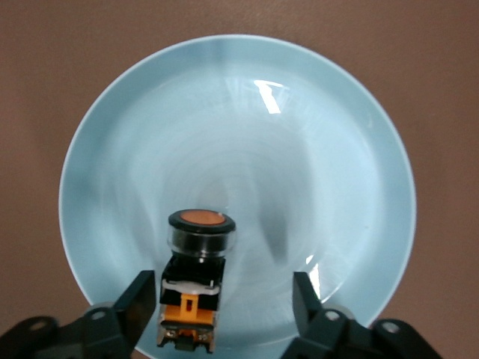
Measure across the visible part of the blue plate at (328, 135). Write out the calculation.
Actual size ~ 18.5 cm
Edge pixels: (59, 197), (415, 197)
Size in the image = 415 - 59 = 356 px
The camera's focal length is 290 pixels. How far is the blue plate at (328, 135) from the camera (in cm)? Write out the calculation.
Distance from the camera = focal length * actual size / size in the image = 290 * 18.5 / 356 = 15.1 cm
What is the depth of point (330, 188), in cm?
16.4
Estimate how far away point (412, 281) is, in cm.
17.6
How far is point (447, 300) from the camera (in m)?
0.178
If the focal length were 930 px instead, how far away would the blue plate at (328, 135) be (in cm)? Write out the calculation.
Distance from the camera = focal length * actual size / size in the image = 930 * 18.5 / 356 = 48.3 cm
